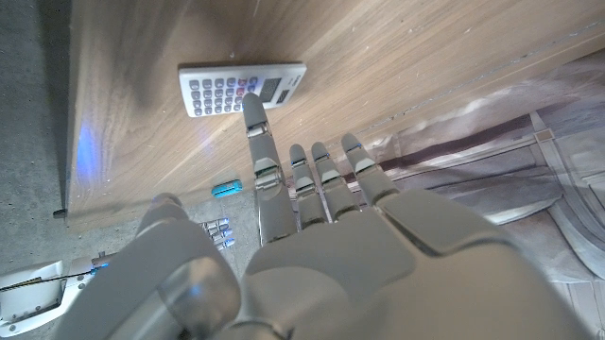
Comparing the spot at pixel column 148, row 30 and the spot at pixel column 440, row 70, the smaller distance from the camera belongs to the spot at pixel column 148, row 30.
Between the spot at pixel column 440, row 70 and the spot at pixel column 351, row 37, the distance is 18.5cm.
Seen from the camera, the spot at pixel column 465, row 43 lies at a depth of 21.5cm.
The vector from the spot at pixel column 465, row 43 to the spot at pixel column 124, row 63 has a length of 28.9cm.
